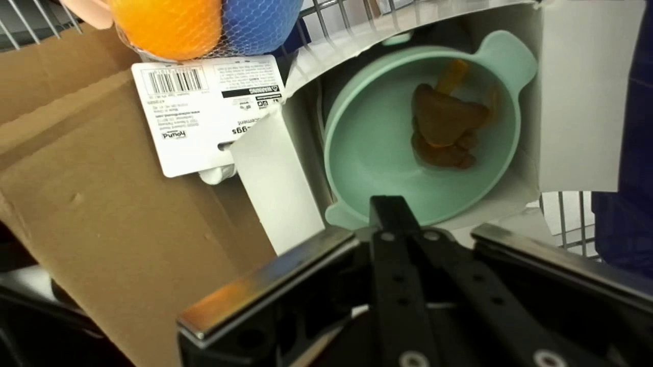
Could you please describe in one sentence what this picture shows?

A dark gripper is held over a pale green bowl with a brown object in it, set in an open white box, with brown cardboard, a printed white label and orange and blue items in netting nearby.

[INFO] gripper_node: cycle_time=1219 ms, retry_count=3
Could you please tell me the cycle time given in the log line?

The cycle time is 1219 ms.

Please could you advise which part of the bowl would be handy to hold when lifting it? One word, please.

Handles

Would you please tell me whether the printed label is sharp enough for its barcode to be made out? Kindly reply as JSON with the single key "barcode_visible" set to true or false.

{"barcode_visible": true}

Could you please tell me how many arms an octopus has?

Eight arms

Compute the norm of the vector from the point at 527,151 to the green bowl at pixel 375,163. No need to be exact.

10 centimetres.

